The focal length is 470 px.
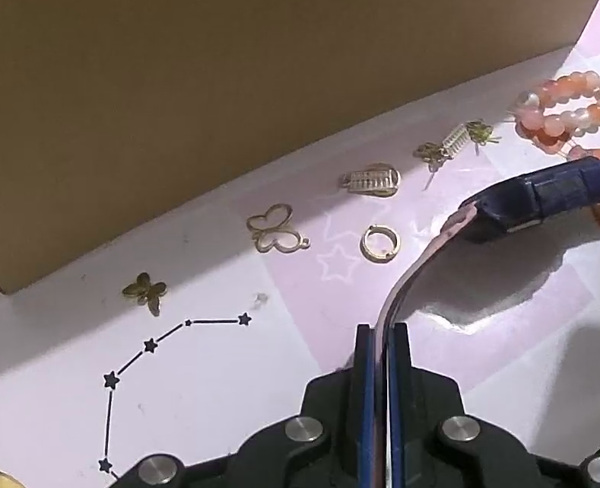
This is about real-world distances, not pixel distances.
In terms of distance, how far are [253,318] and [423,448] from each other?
7.9cm

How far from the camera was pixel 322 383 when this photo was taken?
0.330ft

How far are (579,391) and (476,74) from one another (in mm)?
139

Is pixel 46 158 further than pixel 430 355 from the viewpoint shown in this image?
No

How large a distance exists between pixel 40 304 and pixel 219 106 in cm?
9.4

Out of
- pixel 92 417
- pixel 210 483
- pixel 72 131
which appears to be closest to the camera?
pixel 210 483

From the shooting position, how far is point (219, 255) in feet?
0.508

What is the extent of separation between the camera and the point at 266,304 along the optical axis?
0.482ft

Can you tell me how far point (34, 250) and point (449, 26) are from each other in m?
0.163

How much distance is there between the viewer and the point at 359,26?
130 millimetres

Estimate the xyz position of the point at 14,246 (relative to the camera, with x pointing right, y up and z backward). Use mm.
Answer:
(-94, -2, -131)

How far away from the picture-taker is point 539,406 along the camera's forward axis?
0.419ft

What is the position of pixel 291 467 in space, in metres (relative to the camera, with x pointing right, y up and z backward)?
(-0.003, -0.039, -0.075)

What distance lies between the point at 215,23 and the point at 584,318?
14.9 centimetres

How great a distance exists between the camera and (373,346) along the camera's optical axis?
113 millimetres

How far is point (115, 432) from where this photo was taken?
12.9 cm

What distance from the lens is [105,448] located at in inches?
4.97

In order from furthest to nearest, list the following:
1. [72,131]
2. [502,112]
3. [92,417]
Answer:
1. [502,112]
2. [92,417]
3. [72,131]

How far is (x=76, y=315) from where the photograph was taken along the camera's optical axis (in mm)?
146

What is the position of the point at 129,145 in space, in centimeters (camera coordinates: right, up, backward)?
(-5.0, 2.7, -12.6)

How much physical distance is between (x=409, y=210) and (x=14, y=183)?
12.9 cm

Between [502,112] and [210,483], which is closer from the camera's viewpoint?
[210,483]

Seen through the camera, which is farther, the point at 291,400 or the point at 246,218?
the point at 246,218
